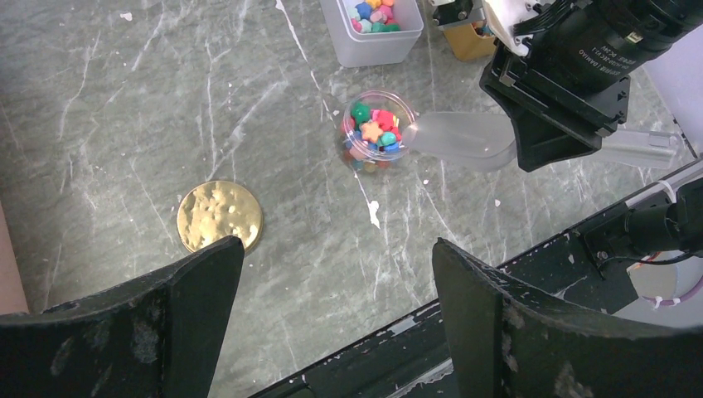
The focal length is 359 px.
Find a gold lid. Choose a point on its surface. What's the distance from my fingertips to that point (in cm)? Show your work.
Where the fingertips would meet: at (336, 243), depth ≈ 14.9 cm
Gold lid: at (219, 218), depth ≈ 36.6 cm
Forward = object depth − fingertip depth = 36.6 − 14.9 = 21.7 cm
Right of the fingertips ≈ -12.7 cm
Down from the fingertips ≈ -0.1 cm
Distance = √(forward² + right² + down²) = √(21.7² + (-12.7)² + (-0.1)²) = 25.1 cm
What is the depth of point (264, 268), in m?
0.377
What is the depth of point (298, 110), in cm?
43.2
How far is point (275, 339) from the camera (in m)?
0.363
